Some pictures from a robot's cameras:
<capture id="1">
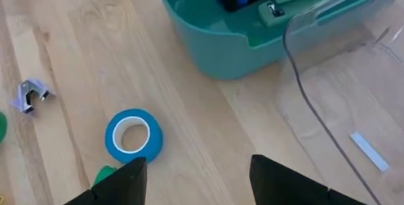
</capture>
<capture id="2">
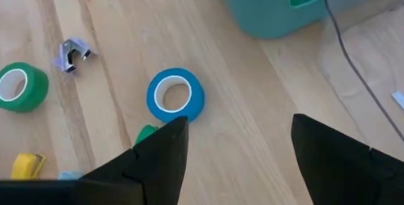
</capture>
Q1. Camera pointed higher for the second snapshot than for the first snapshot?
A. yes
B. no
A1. B. no

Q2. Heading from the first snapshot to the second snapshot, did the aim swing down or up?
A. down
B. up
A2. A. down

